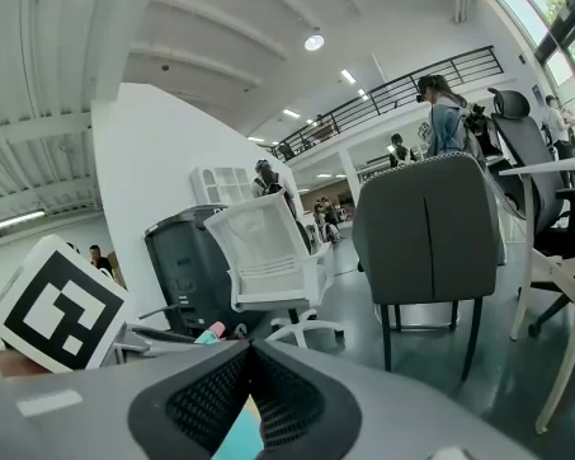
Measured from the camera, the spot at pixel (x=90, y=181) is 2.2 m away.
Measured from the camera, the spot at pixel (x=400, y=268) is 0.5 m away.
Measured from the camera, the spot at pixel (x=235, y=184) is 3.0 m away.
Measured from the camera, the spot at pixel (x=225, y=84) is 5.0 m away.
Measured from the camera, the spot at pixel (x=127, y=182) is 1.2 m away.
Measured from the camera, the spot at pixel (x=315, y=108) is 5.8 m away.
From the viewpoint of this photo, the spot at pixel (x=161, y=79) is 3.7 m away.
